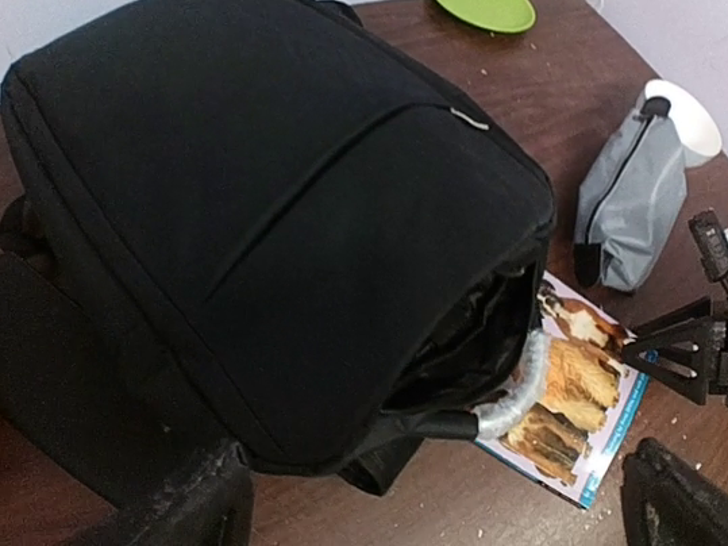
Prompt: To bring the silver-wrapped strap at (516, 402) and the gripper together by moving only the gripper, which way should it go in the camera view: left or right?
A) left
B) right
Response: B

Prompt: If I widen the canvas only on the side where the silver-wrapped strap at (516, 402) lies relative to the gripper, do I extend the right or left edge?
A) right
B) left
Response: A

